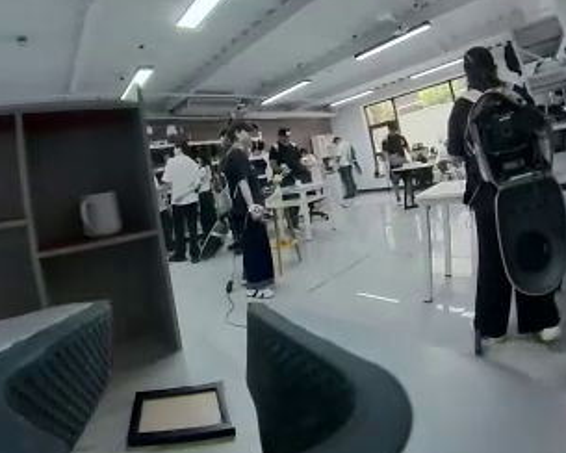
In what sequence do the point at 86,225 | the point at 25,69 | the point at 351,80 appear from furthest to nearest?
the point at 351,80, the point at 25,69, the point at 86,225

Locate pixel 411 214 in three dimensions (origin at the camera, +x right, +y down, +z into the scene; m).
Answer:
(2.039, -0.139, 4.641)

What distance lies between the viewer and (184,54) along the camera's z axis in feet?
10.00

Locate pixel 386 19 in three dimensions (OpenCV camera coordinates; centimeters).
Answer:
(157.6, -256.9, 321.5)

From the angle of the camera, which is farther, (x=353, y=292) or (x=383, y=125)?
(x=383, y=125)

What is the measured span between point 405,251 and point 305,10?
277.4 centimetres

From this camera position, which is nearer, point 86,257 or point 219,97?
point 86,257

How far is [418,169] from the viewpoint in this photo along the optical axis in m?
4.91

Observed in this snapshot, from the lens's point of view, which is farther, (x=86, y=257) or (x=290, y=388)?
(x=86, y=257)

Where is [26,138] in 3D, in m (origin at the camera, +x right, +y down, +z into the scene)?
(-0.544, -0.175, 0.411)

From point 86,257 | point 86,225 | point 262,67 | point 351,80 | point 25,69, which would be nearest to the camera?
point 86,225

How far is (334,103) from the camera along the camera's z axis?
463.8 centimetres

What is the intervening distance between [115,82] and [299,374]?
4420mm

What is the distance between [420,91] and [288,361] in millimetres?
5534

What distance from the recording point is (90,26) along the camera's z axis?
1.64m

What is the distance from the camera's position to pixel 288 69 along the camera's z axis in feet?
14.31

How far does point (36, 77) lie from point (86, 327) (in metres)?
4.09

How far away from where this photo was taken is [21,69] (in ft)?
6.35

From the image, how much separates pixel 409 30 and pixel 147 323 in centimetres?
437.1

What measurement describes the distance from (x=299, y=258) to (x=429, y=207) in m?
1.74

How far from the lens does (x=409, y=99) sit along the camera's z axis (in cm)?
465.5

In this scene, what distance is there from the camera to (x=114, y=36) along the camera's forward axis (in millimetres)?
2117

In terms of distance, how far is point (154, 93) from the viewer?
375.7cm
